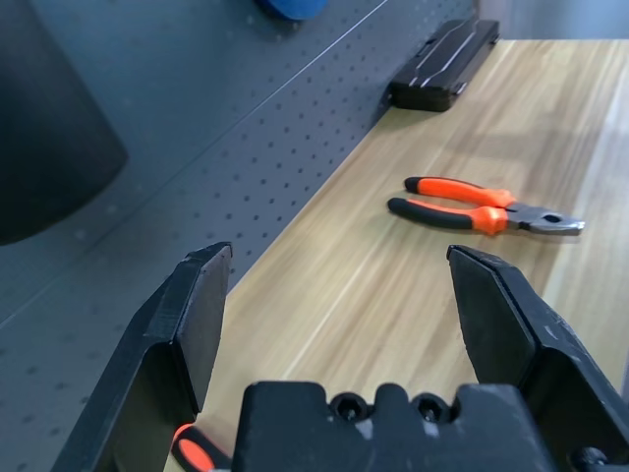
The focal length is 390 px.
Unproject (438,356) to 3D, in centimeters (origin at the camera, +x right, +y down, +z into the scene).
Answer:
(8.7, 8.2, 26.7)

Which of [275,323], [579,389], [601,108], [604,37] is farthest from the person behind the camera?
[604,37]

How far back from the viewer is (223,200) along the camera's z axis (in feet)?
1.061

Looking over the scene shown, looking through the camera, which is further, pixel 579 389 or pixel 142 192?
pixel 142 192

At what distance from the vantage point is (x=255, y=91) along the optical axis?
320 millimetres

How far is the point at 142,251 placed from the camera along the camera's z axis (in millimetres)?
277

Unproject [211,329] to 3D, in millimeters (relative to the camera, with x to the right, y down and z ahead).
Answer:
(-27, 25, 105)

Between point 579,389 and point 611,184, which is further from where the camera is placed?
point 611,184

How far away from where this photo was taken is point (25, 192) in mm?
123

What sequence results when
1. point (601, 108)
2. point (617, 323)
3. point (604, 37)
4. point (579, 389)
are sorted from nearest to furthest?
point (579, 389)
point (617, 323)
point (601, 108)
point (604, 37)

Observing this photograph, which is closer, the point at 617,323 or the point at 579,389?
the point at 579,389

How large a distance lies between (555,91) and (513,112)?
6.2cm

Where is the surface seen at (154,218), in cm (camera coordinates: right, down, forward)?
(-11.3, -1.3, 27.8)

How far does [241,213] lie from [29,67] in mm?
230

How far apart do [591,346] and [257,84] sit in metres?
0.306

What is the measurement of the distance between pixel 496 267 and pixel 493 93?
1.494ft

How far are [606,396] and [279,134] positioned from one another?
0.324 m

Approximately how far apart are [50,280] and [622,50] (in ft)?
2.108

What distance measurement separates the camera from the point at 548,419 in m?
0.078

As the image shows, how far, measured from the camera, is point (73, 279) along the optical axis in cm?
24.5

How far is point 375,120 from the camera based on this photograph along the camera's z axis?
48.5 cm

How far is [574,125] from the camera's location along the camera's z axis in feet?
1.308

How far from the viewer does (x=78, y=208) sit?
133mm
